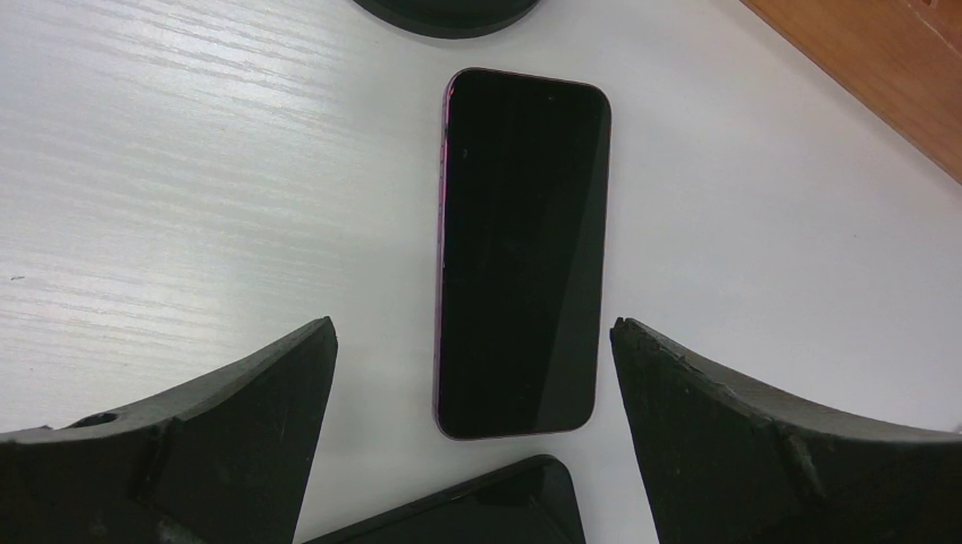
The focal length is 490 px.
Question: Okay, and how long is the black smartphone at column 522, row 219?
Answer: 0.146m.

